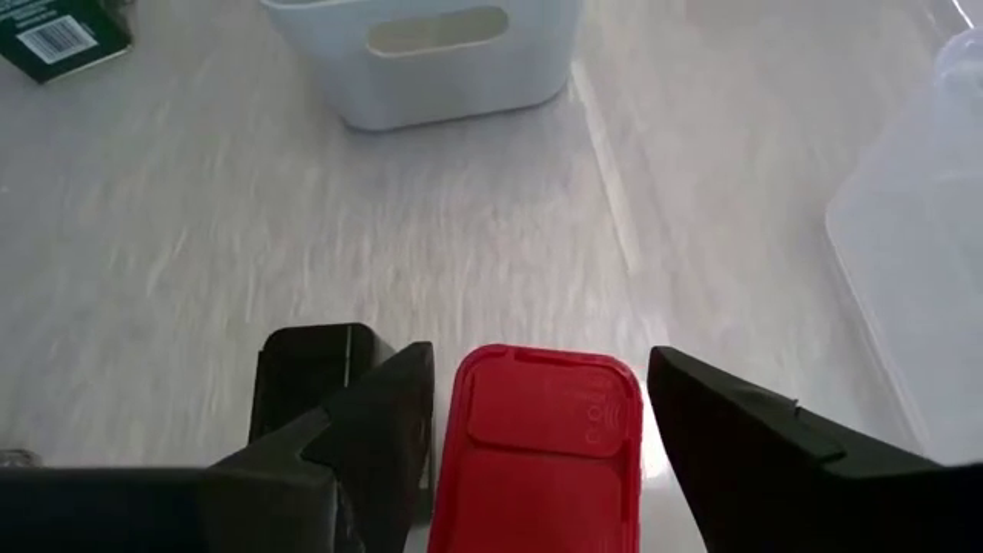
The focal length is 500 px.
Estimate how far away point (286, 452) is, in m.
0.060
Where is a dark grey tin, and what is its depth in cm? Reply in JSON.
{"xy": [311, 369], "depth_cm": 13.0}
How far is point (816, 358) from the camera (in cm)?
20.3
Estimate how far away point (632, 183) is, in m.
0.242
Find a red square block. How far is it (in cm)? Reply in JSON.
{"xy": [538, 447], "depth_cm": 11.7}
